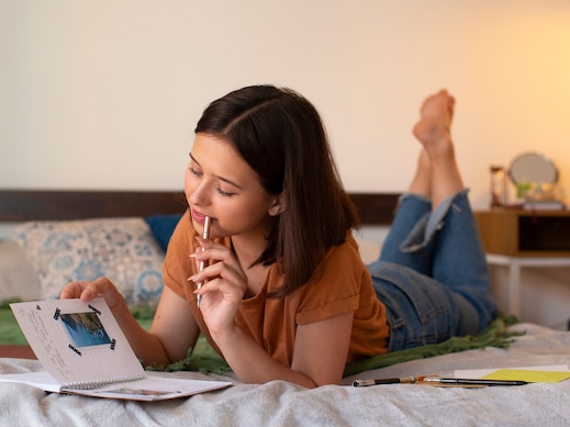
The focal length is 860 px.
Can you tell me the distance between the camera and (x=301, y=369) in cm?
138

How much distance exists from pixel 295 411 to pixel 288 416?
0.8 inches

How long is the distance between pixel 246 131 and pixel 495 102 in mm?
2359

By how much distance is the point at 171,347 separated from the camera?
1.59 m

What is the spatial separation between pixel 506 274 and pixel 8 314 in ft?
6.54

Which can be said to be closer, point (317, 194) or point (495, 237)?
point (317, 194)

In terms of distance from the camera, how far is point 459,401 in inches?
44.7

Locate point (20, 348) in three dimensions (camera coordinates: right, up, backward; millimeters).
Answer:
(-529, -270, -1708)

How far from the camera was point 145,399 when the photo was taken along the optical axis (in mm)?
1052

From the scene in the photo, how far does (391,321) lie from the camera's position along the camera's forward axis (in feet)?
5.90

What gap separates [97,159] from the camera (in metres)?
3.18

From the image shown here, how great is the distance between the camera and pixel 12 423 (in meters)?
1.01

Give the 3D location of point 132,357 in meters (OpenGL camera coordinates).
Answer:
(-0.23, -0.22, -1.31)

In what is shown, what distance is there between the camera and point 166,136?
322cm

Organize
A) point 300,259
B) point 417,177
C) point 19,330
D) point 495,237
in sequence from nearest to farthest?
point 300,259
point 19,330
point 417,177
point 495,237

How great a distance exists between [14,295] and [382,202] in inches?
55.2

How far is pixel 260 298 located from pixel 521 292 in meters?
2.34

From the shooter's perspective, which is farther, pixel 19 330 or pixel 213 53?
pixel 213 53

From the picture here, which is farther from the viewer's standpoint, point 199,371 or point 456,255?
point 456,255

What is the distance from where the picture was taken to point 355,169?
3.35m

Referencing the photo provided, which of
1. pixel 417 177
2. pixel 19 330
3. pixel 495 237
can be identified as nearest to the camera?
pixel 19 330

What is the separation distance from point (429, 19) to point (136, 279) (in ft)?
5.27

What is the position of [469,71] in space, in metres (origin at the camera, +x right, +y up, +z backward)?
(0.73, 0.56, -3.43)
